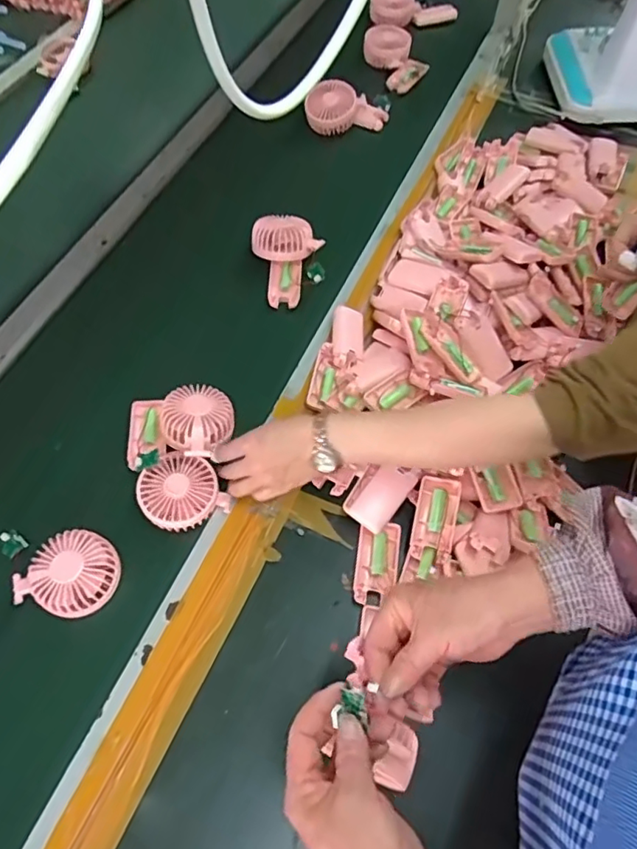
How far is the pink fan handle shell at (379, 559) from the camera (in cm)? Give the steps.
Opposite edges: (369, 530), (361, 605)
Actual size ≈ 8.5 cm
Apparent size = √((369 - 361)² + (605 - 530)²) = 75 px
Focal length ≈ 570 px
Depth = focal length · actual size / apparent size = 570 · 8.5 / 75 = 64.6 cm
